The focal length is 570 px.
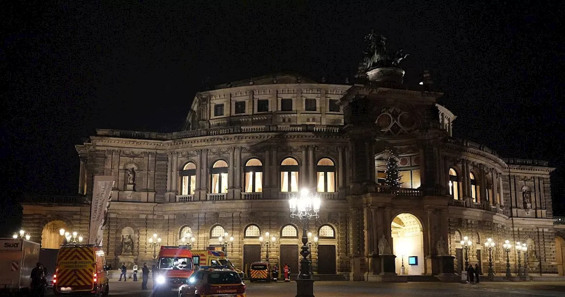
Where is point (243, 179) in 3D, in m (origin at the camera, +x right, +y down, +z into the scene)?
(-3.95, 3.19, 57.94)

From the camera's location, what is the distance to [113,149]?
5903 cm

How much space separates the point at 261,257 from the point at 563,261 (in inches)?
1799

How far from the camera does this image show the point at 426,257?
52562 mm

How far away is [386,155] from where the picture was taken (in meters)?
58.0

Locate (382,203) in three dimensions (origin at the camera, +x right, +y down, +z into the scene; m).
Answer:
(9.09, 5.06, 51.69)

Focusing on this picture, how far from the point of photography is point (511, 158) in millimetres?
73125

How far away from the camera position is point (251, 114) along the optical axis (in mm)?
65000

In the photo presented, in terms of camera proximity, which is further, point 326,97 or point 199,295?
point 326,97

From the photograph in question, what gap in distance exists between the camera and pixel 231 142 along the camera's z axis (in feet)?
191

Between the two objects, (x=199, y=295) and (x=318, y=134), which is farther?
(x=318, y=134)

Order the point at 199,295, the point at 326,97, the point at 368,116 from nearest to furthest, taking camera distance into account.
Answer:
the point at 199,295 < the point at 368,116 < the point at 326,97

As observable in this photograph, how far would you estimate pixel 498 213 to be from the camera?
65.4 meters

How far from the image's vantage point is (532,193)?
73000 millimetres

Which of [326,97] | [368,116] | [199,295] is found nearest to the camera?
[199,295]

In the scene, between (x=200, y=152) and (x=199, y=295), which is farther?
(x=200, y=152)

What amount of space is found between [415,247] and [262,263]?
16517 millimetres

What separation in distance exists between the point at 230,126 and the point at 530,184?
39.7 meters

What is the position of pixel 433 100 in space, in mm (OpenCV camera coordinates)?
(15101, -4798, 56688)

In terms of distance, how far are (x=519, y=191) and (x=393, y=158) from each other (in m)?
25.6

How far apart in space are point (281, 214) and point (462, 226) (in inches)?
747

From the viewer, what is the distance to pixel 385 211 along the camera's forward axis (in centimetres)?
5191

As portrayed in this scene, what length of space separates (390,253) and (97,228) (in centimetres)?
2530
